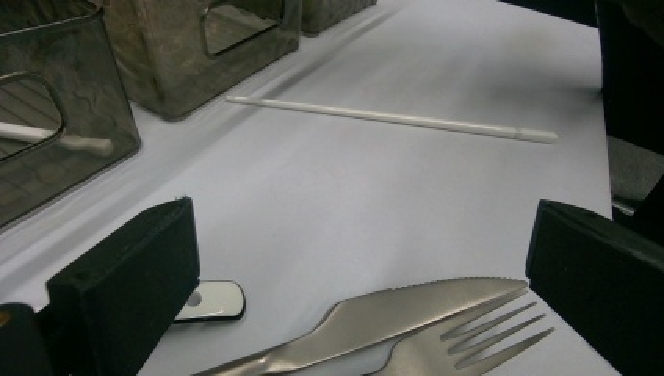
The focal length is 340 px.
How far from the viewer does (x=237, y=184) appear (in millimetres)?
191

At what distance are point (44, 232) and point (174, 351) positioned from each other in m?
0.09

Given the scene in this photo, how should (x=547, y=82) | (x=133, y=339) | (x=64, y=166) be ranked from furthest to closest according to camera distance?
1. (x=547, y=82)
2. (x=64, y=166)
3. (x=133, y=339)

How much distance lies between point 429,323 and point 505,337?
0.03 metres

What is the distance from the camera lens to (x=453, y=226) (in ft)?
0.62

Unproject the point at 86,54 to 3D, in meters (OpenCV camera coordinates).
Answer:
(-0.107, -0.059, 0.148)

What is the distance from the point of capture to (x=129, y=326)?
2.52 inches

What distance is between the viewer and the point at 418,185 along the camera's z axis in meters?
0.21

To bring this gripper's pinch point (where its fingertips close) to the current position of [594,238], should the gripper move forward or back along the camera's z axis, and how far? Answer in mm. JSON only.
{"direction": "back", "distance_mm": 49}

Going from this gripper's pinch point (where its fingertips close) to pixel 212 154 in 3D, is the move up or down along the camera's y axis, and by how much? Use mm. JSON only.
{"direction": "up", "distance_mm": 27}

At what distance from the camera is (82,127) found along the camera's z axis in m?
0.16

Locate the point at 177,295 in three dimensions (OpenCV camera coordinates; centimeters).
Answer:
(-3.6, 2.6, 8.0)

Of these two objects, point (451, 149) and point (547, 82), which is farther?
point (547, 82)

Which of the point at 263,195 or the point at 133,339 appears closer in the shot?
the point at 133,339

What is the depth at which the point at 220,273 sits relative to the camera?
0.502 ft

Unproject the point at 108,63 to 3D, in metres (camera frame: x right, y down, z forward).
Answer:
(-0.104, -0.058, 0.158)

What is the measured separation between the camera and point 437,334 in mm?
143

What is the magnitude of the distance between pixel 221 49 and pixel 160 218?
18.2 cm

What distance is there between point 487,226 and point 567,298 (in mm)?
129

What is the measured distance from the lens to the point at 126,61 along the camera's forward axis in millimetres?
197

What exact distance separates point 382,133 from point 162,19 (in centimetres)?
14.9

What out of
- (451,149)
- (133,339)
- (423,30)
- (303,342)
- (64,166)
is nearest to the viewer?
(133,339)

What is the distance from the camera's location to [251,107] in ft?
0.79

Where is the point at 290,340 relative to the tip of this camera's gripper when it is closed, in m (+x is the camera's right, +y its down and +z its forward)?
(-0.027, 0.055, 0.024)

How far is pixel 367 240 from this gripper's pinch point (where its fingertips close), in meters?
0.07

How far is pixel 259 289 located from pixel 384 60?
0.25 metres
